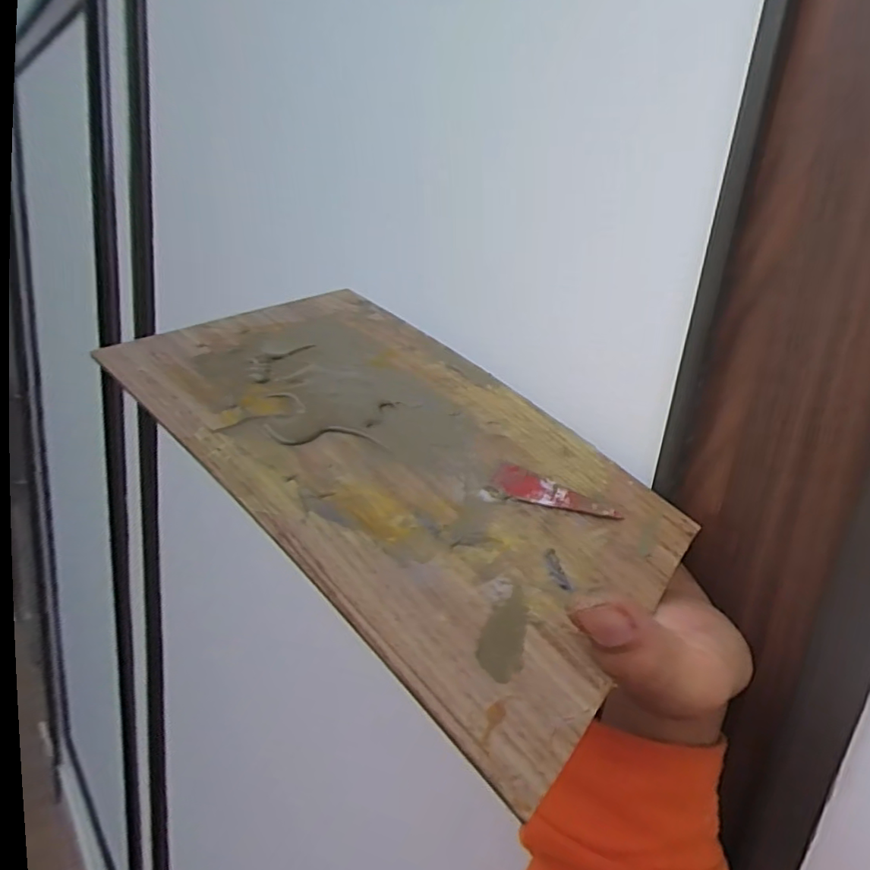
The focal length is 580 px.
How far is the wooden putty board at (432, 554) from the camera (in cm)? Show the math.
Edge pixels: (98, 349), (531, 816)
Actual size ≈ 28.1 cm
Size in pixels = √((531 − 98)² + (816 − 349)²) = 637 px
Distance from the camera = focal length × actual size / size in pixels = 580 × 28.1 / 637 = 25.6 cm
